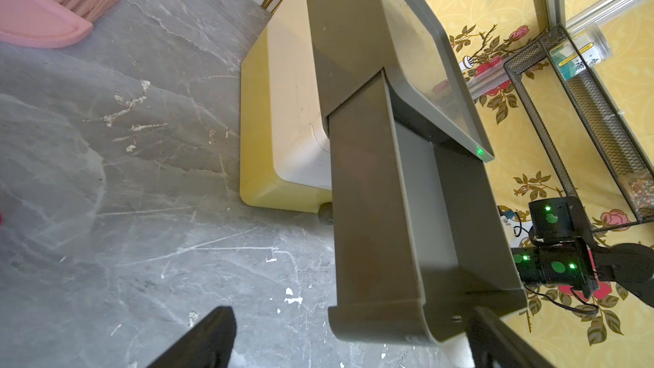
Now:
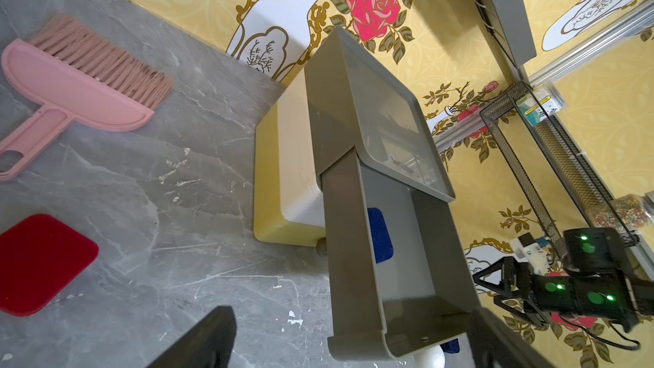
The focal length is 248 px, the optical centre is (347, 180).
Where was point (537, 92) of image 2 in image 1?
[576, 39]
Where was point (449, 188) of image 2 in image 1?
[485, 143]
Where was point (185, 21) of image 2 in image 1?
out of view
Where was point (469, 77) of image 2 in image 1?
[497, 19]
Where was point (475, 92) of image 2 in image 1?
[500, 39]
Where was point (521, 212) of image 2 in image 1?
[539, 179]
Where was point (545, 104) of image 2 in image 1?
[585, 53]
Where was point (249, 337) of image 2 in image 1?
[236, 323]
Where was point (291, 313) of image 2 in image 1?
[288, 291]
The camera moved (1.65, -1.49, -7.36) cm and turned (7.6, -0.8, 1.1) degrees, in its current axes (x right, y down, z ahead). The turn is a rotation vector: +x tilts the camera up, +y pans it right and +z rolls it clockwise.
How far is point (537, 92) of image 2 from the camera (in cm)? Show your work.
Same point in image 1: (576, 39)
Lens distortion: small, but non-square pixels can throw off triangulation
Depth: about 66.3 cm
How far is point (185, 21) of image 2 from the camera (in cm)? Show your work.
Same point in image 1: out of view, so can't triangulate
Depth: about 43.2 cm
